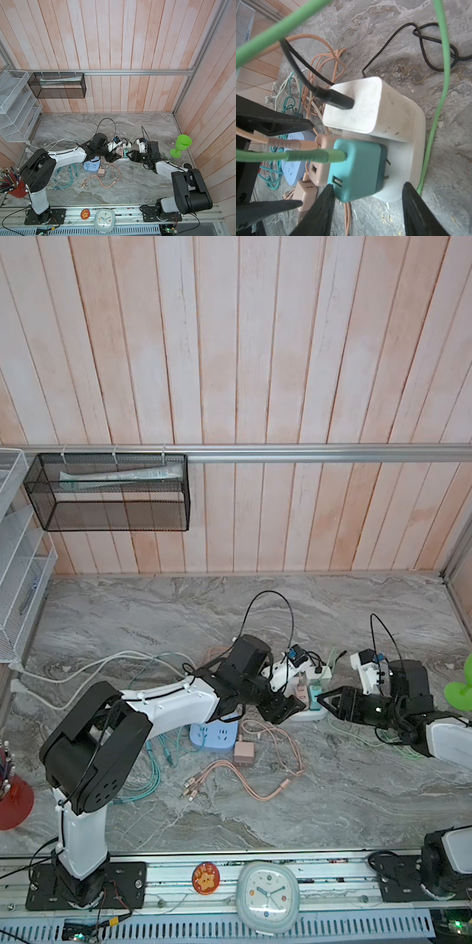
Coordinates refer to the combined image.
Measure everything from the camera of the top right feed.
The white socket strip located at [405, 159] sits 0.042 m from the gripper's fingertips.
